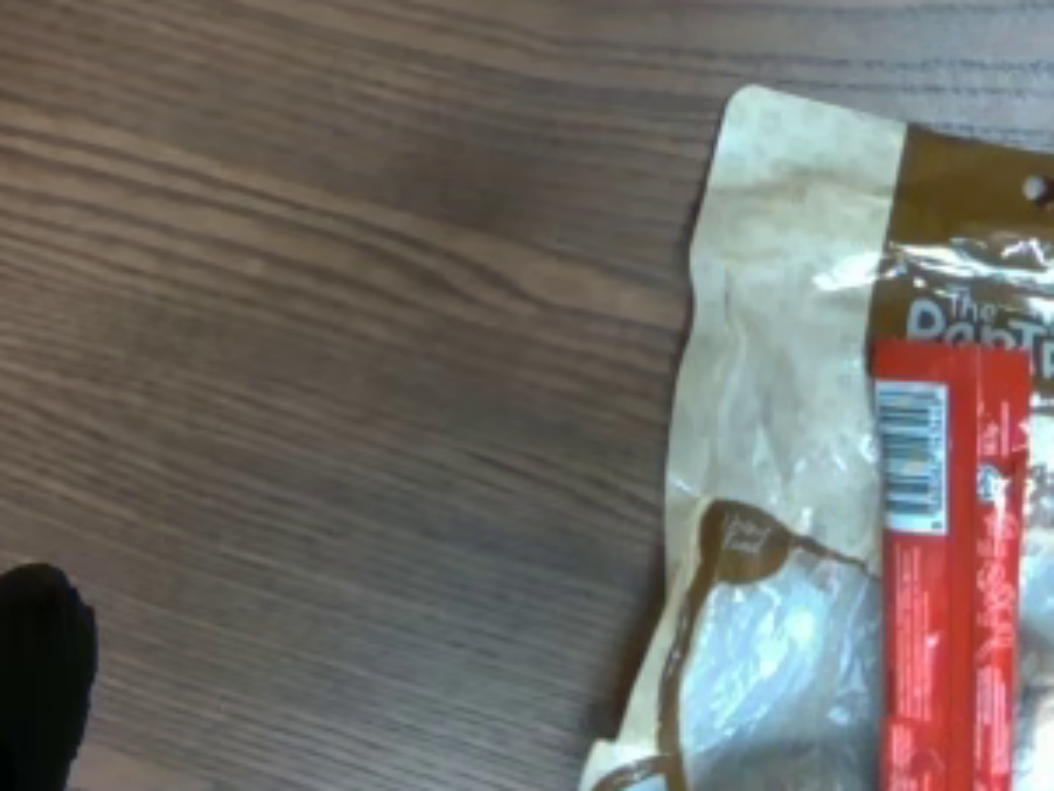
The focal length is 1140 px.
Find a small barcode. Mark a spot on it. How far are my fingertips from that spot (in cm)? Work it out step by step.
Where the fingertips would meet: pixel (660, 633), depth ≈ 9.5 cm
Small barcode: pixel (905, 400), depth ≈ 24.9 cm
Forward = object depth − fingertip depth = 24.9 − 9.5 = 15.4 cm
Right of the fingertips ≈ 5.2 cm
Down from the fingertips ≈ 0.3 cm
Total distance = √(forward² + right² + down²) = √(15.4² + 5.2² + 0.3²) = 16.3 cm
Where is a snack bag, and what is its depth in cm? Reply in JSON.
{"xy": [891, 229], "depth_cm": 26.5}
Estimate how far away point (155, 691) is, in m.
0.30
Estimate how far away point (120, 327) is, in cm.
29.5
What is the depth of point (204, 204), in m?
0.29
